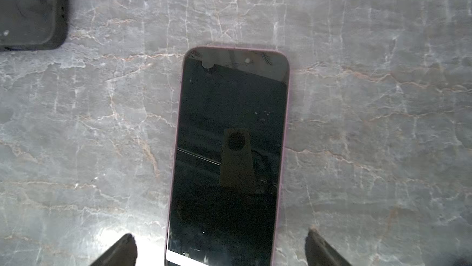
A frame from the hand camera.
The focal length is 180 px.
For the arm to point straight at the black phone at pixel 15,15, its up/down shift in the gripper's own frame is 4.0 inches up.
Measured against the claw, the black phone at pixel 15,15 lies left.
